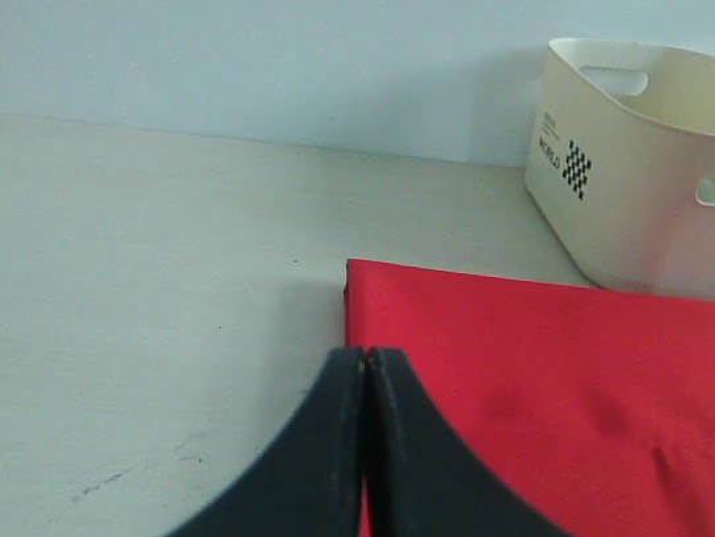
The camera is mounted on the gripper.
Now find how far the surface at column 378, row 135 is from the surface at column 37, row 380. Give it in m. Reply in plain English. distance from the surface at column 37, row 380 to the surface at column 378, row 135 is roughly 0.421 metres
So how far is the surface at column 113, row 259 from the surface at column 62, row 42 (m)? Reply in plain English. In the real scene, the surface at column 113, row 259 and the surface at column 62, row 42 are separated by 0.287 metres, point to point.
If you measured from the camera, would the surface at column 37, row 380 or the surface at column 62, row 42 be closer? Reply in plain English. Between the surface at column 37, row 380 and the surface at column 62, row 42, the one more in the foreground is the surface at column 37, row 380.
